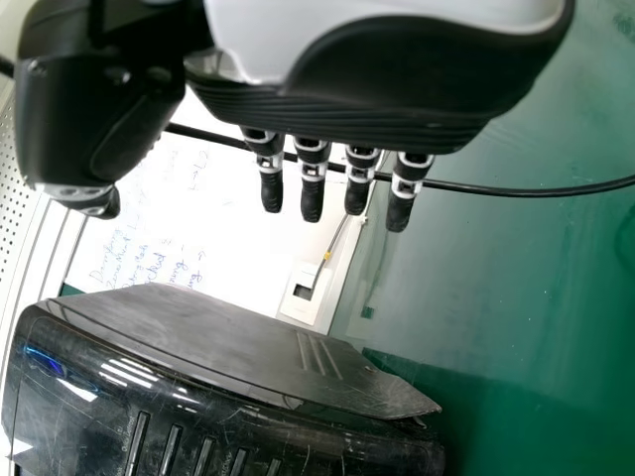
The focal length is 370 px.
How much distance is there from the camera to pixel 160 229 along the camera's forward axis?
2.713 ft

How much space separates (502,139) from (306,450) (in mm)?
263

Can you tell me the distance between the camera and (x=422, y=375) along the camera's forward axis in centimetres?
27.3

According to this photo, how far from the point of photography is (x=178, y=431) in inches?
6.21

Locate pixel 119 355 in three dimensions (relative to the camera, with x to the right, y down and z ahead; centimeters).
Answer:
(-11.7, 6.4, 16.6)

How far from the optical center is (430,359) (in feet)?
0.89

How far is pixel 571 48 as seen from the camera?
216 millimetres

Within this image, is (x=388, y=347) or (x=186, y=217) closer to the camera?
(x=388, y=347)

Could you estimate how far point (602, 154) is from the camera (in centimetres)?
16.4

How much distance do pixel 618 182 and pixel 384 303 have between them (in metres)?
0.31

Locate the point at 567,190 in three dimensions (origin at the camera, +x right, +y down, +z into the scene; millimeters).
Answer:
(122, -23, 183)

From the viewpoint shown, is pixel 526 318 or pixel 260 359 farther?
pixel 260 359

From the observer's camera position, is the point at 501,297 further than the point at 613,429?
Yes

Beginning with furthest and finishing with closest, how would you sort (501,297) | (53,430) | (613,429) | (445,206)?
(445,206) → (501,297) → (53,430) → (613,429)

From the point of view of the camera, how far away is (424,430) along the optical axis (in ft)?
0.65

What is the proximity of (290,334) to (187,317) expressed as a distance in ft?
0.34

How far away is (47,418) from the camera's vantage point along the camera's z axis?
14.2 cm

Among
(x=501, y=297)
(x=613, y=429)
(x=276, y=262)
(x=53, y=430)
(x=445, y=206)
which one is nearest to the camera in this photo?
(x=613, y=429)

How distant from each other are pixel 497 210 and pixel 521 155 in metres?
0.04

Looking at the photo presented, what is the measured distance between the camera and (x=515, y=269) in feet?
0.69

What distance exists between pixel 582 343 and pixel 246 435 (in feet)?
0.54

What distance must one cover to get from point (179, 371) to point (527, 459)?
0.18 m

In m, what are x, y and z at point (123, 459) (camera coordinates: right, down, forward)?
(-0.114, 0.117, 0.148)
